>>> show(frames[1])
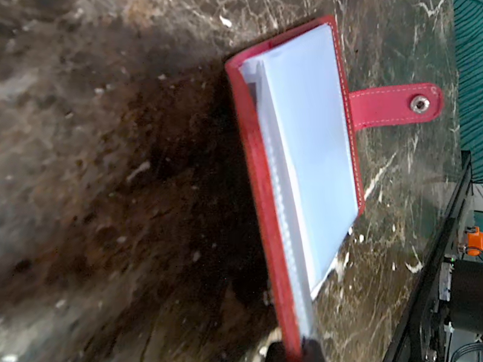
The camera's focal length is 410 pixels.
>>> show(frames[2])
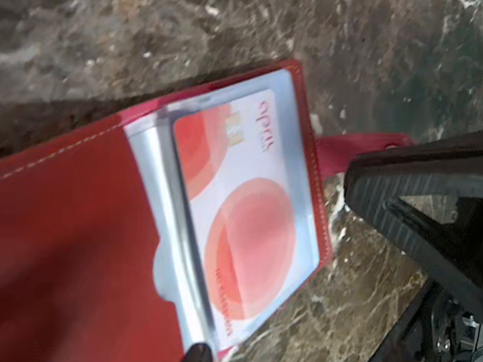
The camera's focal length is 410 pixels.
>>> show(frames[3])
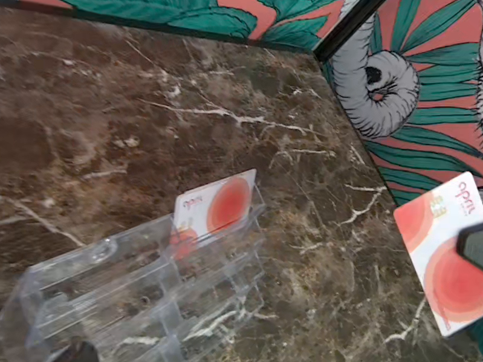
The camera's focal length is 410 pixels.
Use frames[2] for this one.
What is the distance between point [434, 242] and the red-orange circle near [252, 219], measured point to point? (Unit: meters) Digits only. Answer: 0.075
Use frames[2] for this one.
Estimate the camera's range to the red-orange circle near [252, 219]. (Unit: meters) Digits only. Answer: 0.174
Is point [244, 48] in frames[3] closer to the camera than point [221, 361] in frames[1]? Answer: no
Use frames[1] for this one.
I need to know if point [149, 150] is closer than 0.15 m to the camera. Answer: yes
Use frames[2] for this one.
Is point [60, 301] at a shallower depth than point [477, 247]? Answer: yes
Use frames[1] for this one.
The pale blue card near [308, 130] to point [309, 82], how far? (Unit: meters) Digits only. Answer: 0.019
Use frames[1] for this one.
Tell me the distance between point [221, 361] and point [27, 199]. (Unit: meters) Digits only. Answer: 0.081
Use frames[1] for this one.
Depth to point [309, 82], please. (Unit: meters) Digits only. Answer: 0.165
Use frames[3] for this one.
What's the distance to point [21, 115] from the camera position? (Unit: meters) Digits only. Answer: 0.414
